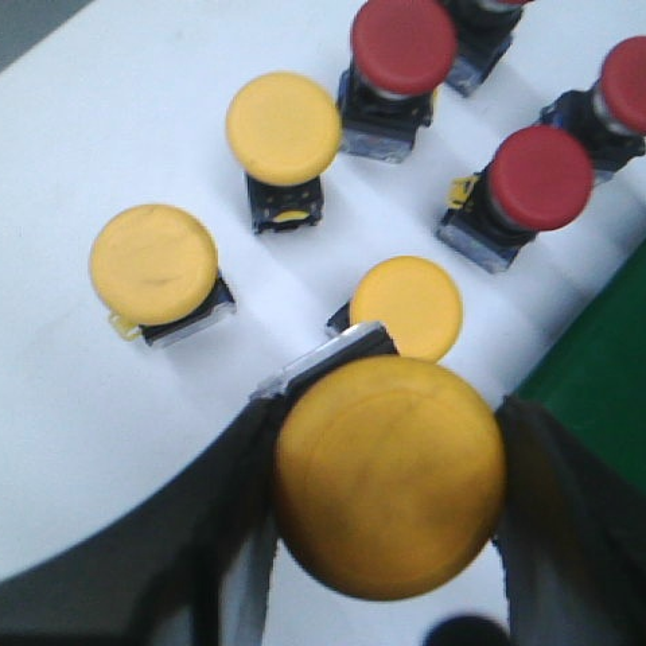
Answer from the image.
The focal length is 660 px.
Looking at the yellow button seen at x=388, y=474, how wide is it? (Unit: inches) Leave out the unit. 1.5
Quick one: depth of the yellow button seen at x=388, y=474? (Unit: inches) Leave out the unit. 4.2
